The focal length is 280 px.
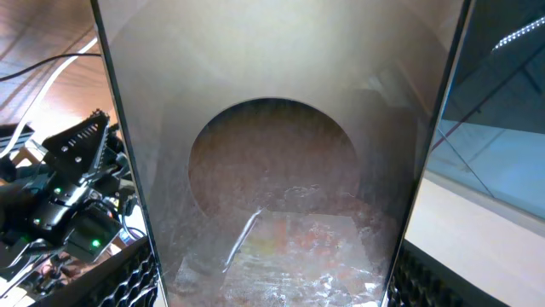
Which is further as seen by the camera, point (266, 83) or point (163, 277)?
point (163, 277)

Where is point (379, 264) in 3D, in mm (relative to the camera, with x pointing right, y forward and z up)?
(34, 88, -36)

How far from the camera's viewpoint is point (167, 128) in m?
0.07

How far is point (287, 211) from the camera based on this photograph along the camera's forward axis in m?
0.08

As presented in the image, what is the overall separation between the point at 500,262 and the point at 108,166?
138.3 centimetres

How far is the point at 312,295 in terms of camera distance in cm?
9.5

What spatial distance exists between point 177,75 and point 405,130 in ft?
0.19

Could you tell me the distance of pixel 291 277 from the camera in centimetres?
9.2

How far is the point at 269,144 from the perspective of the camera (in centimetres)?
7.2

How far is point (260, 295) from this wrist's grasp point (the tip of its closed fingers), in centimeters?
1.6

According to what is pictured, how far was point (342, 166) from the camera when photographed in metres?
0.07

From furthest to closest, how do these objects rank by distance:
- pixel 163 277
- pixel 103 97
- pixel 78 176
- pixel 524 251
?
pixel 524 251
pixel 103 97
pixel 78 176
pixel 163 277

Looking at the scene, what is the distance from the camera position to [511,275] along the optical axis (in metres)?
1.03

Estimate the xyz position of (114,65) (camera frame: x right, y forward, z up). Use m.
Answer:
(-0.039, 0.066, 0.021)

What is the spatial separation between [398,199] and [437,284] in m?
0.02

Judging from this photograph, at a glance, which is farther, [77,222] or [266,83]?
[77,222]

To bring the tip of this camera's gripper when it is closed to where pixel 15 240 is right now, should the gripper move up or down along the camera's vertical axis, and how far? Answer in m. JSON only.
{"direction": "down", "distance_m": 0.083}

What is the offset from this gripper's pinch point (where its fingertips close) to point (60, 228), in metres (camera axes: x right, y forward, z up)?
(-0.308, 0.301, -0.074)

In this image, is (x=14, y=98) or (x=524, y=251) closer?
(x=14, y=98)

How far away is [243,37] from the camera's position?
6.2 cm

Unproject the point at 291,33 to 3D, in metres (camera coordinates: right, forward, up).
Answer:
(0.004, 0.061, 0.027)

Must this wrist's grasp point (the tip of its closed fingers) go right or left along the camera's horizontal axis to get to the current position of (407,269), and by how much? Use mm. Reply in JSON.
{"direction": "right", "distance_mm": 42}

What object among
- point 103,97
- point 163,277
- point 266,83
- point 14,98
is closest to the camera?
point 266,83

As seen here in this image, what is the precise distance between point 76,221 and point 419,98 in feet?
1.56

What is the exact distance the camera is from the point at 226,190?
3.11 inches

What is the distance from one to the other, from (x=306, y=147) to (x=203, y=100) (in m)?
0.03
